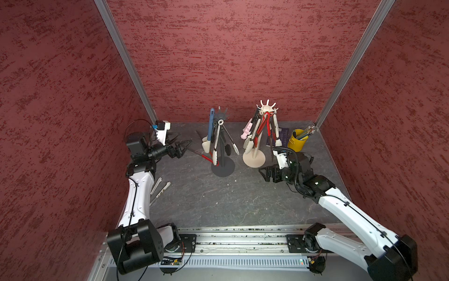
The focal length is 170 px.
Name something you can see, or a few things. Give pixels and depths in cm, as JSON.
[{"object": "pink handled tweezers tongs", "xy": [246, 131], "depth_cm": 80.0}, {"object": "red looped long steel tongs", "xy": [270, 114], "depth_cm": 72.2}, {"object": "scalloped steel serving tongs", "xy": [249, 142], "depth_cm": 82.2}, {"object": "small red silicone tongs", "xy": [267, 114], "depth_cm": 70.5}, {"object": "purple book", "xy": [284, 134], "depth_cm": 116.0}, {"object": "cream utensil rack stand", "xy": [254, 158], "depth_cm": 103.8}]
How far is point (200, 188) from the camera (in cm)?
92.4
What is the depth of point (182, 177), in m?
0.964
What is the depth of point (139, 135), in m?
0.595
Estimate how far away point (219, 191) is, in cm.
91.0
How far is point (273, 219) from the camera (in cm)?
82.9
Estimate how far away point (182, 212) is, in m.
0.841
